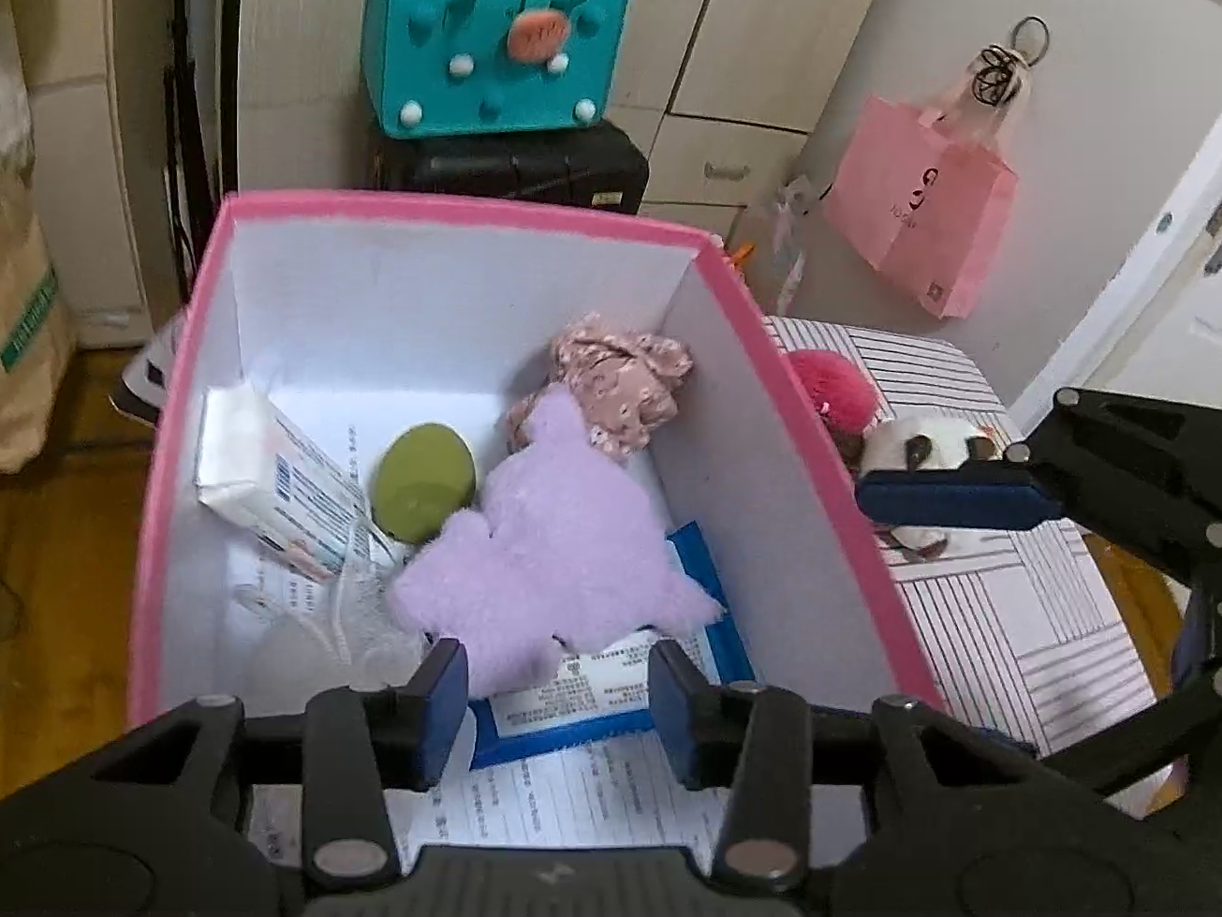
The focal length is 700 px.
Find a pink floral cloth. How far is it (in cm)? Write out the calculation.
Pixel: (620, 375)
Endpoints: (582, 322), (660, 425)
Size in pixels = sqrt((660 - 582)^2 + (425 - 322)^2) = 129 px
Actual size ≈ 5.2 cm
Distance = focal length * actual size / size in pixels = 700 * 5.2 / 129 = 28.2 cm
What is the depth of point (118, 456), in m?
0.992
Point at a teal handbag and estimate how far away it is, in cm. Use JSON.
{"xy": [498, 47], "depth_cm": 67.9}
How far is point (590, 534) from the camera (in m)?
0.240
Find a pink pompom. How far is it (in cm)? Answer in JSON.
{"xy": [826, 384], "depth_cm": 37.5}
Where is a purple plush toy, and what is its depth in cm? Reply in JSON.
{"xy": [554, 553], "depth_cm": 23.4}
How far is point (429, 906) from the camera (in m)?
0.051
